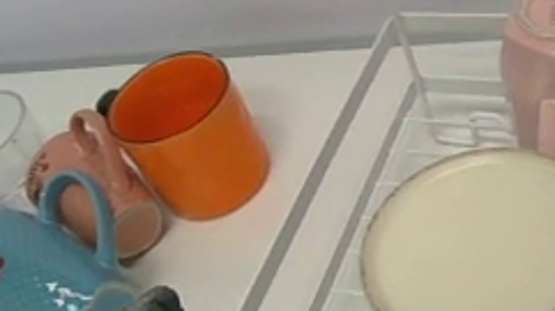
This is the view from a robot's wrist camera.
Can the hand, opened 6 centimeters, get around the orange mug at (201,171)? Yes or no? No
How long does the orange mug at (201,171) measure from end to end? My estimate is 11.5 centimeters.
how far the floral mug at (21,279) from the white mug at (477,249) Approximately 32.4 centimeters.
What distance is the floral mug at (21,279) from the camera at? It's 54.7 centimeters away.
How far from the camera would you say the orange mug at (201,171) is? About 59.8 centimeters.
